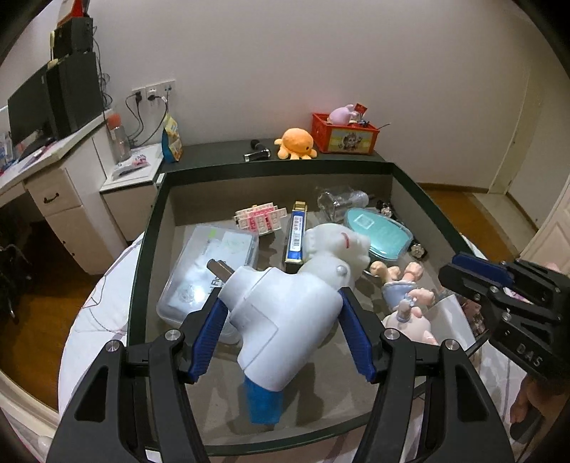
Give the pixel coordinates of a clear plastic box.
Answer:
(190, 282)

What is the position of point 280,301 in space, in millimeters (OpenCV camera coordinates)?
(1, 29, 90)

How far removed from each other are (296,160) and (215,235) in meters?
0.12

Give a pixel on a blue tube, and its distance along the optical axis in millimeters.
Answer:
(263, 406), 104 millimeters

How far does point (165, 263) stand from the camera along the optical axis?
0.17 meters

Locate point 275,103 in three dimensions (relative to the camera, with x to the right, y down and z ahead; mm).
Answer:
(-24, -700, 1024)

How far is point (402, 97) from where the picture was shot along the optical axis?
3.509 feet

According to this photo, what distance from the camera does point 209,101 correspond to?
3.082 feet

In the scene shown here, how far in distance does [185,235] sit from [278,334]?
0.17 meters

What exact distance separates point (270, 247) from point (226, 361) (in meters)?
0.11

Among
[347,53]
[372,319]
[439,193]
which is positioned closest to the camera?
[372,319]

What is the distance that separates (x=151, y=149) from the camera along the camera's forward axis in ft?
3.13

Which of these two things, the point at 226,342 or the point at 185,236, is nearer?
the point at 226,342

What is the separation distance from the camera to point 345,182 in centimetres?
25.3

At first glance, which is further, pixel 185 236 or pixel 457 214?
pixel 457 214

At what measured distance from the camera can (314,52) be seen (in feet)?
2.74

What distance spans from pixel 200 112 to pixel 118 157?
0.50 m

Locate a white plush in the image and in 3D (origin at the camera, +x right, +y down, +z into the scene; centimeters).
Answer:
(335,249), at (3.9, 1.1, 14.9)

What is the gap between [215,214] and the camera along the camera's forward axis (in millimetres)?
235

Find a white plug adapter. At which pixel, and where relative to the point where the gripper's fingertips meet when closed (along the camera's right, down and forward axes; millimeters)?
(281, 321), offset (1, 1, -45)

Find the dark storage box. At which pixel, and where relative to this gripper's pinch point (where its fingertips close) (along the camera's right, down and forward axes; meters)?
(143, 256), offset (-0.096, -0.019, 0.003)

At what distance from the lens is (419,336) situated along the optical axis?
0.11 metres
